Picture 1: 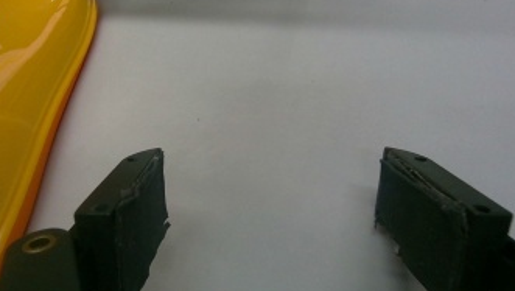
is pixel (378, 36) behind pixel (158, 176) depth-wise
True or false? True.
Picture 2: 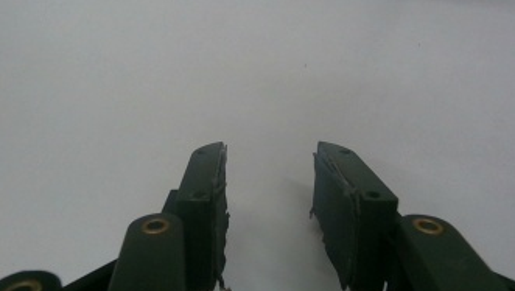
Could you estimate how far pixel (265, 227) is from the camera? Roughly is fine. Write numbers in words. One hundred twenty millimetres.
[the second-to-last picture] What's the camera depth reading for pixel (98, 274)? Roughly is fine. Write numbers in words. Sixty-six millimetres.
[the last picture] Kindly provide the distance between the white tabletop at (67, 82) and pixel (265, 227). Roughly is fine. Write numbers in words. One hundred thirty-five millimetres.
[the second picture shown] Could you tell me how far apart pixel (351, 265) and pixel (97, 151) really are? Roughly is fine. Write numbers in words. One hundred twenty-one millimetres.
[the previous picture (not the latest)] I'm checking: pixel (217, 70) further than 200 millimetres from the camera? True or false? False.
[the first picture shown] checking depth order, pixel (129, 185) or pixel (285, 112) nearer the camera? Pixel (129, 185).
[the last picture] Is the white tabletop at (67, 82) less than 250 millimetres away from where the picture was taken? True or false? True.
